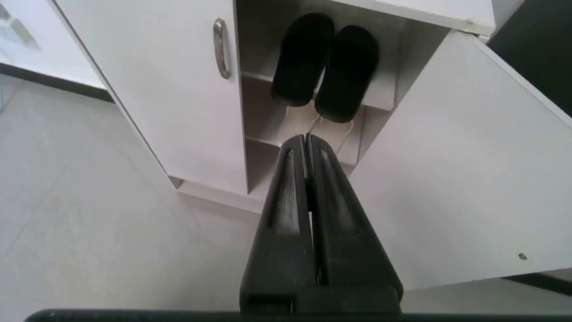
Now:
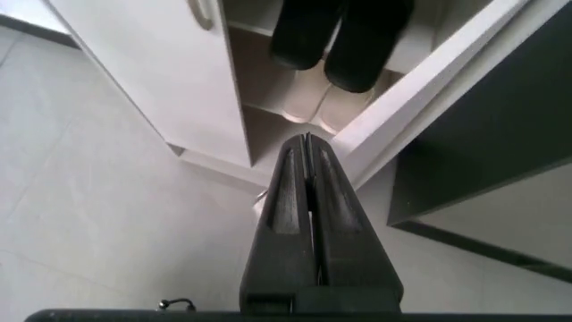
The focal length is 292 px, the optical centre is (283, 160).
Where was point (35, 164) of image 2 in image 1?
[34, 202]
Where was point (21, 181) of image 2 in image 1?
[19, 219]
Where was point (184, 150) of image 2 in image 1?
[183, 182]
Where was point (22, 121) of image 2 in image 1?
[22, 162]
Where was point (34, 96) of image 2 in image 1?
[34, 138]
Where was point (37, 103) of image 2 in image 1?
[37, 145]
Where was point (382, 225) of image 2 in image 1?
hidden
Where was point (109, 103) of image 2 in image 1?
[109, 143]
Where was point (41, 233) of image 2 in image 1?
[38, 271]
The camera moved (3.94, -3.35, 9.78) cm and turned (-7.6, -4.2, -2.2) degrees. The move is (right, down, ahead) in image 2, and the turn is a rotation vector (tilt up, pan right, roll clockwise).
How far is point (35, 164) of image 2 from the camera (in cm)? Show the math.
Same point in image 1: (34, 202)
Lens distortion: small
Corrected for the turn = (34, 202) rotated by (7.6, 4.2, 2.2) degrees = (70, 153)
Shift in x = 70 − 35 = 35 px
Pixels from centre = 70 − 283 = -213 px
Depth = (focal length × move right − pixels from centre × move ahead) / shift = (292 × 3.94 − (-213) × 9.78) / 35 = (1150.48 − (-2083.14)) / 35 = 3233.62 / 35 = 92.4 cm
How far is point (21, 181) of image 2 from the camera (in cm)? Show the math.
Same point in image 1: (19, 219)
Lens distortion: small
Corrected for the turn = (19, 219) rotated by (7.6, 4.2, 2.2) degrees = (58, 168)
Shift in x = 58 − 21 = 37 px
Pixels from centre = 58 − 283 = -225 px
Depth = (focal length × move right − pixels from centre × move ahead) / shift = (292 × 3.94 − (-225) × 9.78) / 37 = (1150.48 − (-2200.5)) / 37 = 3350.98 / 37 = 90.6 cm
